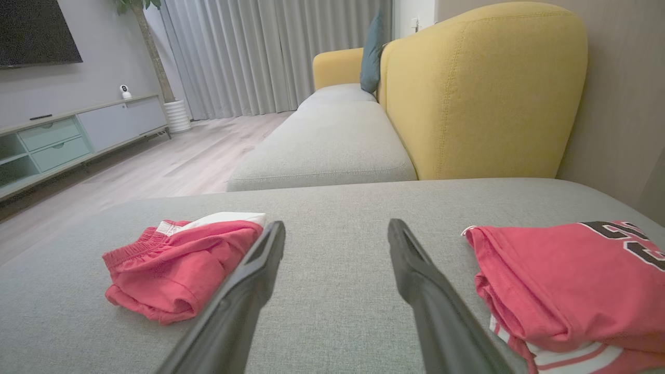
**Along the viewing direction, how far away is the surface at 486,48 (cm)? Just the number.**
48.4

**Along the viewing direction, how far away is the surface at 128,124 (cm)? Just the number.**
237.7

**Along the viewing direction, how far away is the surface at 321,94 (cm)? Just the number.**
211.9

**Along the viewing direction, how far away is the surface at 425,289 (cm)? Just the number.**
7.4

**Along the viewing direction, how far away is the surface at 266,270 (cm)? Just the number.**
8.4

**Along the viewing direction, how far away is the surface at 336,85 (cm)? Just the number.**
261.4

